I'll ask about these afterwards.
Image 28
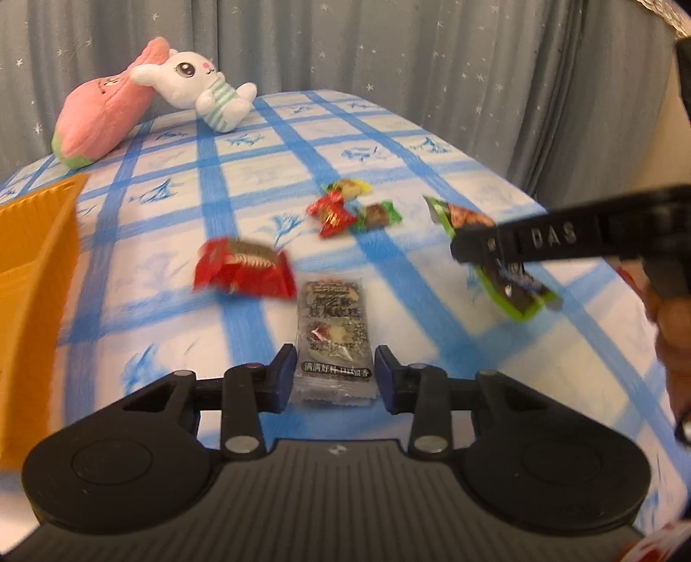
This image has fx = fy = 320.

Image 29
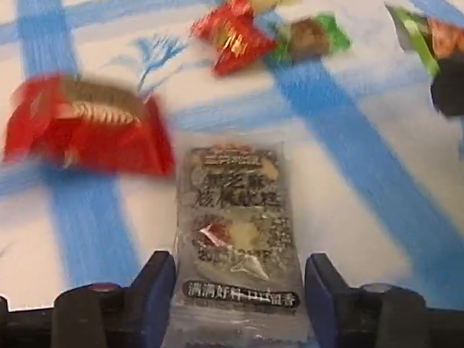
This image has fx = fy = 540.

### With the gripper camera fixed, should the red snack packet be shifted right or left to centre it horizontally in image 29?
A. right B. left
A.

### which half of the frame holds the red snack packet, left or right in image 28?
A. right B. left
B.

